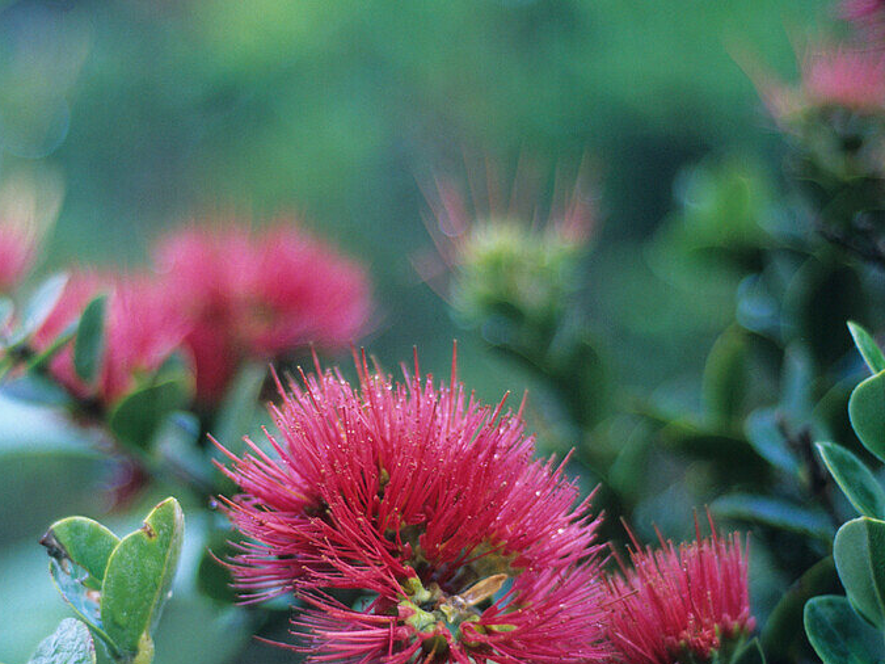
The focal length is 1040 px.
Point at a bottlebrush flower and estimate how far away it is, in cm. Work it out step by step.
Position in the image: (417, 539)
Edges: (247, 441), (602, 652)
Size in pixels = √((602 - 247)² + (652 - 441)²) = 413 px
Real size ≈ 8.1 cm
Distance = focal length · real size / size in pixels = 1040 · 8.1 / 413 = 20.4 cm
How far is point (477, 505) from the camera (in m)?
0.201
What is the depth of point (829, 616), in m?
0.206
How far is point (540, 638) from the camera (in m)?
0.201
